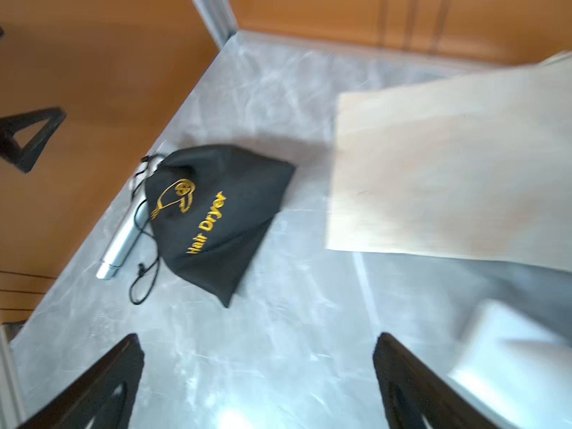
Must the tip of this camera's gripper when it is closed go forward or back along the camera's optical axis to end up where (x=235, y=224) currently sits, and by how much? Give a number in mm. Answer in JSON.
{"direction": "forward", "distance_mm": 183}

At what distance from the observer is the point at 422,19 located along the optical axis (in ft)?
1.090

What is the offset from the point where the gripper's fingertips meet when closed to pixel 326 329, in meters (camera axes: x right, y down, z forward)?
(0.053, 0.066, 0.170)

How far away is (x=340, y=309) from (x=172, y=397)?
0.226 m

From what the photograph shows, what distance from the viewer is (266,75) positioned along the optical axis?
0.420 m

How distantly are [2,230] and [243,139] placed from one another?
434 mm

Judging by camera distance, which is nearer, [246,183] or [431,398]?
[431,398]

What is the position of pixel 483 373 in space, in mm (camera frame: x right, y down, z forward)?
(137, 104, 190)

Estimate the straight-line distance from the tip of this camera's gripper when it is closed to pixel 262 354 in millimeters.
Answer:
204

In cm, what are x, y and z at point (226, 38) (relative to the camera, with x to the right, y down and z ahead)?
(-13.6, -36.7, 51.8)

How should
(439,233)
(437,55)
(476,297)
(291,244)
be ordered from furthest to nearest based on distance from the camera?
(437,55), (291,244), (439,233), (476,297)

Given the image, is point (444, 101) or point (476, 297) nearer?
point (476, 297)

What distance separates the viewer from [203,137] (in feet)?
1.362

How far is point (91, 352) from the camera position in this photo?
1.090ft

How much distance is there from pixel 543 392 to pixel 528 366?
0.013 metres

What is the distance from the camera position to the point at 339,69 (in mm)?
378

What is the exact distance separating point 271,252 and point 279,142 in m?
0.158

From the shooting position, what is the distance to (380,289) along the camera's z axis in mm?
266

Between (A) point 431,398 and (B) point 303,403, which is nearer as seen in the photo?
(A) point 431,398

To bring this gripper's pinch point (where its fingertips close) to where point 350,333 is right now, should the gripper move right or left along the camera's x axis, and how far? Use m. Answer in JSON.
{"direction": "right", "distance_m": 0.076}

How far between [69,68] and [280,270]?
440mm

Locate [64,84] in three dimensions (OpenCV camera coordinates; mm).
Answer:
(-356, -195, 340)

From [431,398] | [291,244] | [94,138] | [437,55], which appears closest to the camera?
[431,398]

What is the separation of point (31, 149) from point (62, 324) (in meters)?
0.290

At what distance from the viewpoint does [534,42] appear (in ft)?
0.980

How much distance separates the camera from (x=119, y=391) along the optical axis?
0.076m

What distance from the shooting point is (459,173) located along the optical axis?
280mm
